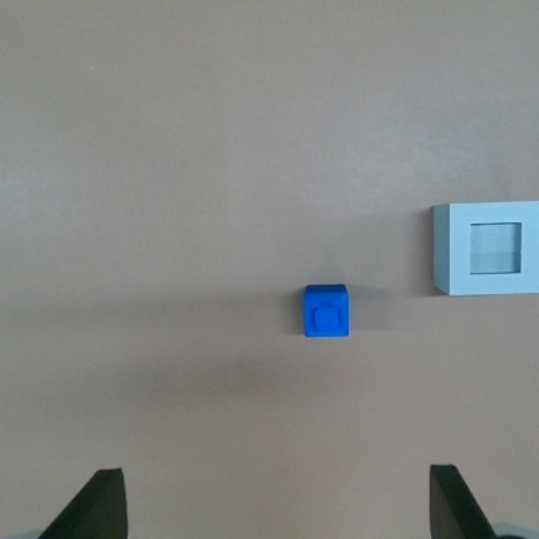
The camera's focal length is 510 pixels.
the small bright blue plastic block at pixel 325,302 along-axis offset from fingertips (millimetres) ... 370
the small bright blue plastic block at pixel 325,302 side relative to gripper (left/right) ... right
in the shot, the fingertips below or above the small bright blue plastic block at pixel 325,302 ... below
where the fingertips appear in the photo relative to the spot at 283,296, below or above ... below
